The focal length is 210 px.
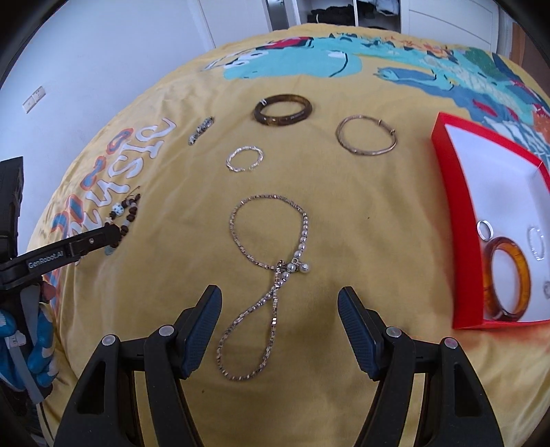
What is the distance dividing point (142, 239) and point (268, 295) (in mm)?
141

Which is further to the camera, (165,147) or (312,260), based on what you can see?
(165,147)

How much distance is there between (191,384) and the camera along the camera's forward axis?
0.109m

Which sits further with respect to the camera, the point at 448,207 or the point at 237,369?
the point at 448,207

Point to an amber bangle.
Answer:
[526, 275]

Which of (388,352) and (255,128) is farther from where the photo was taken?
(255,128)

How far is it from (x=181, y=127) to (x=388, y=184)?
0.306 metres

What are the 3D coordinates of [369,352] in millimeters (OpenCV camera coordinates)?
(35, 46, 68)

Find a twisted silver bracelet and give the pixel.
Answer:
(245, 159)

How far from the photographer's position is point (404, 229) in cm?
14.1

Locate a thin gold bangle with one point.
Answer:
(366,139)

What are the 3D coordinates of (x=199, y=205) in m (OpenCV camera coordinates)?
(-0.075, -0.028, 0.187)

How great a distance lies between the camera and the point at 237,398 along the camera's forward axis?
0.338 ft

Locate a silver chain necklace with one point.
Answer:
(237, 237)

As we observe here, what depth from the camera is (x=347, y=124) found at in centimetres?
21.3

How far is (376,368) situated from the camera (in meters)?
0.061

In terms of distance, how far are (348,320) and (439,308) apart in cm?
7.3

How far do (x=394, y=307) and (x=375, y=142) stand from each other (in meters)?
0.164

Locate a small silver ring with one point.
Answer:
(485, 229)

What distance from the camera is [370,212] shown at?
0.154m

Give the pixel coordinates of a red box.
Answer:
(463, 218)

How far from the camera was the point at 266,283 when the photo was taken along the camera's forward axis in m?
0.140

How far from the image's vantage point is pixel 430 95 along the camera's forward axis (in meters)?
0.222
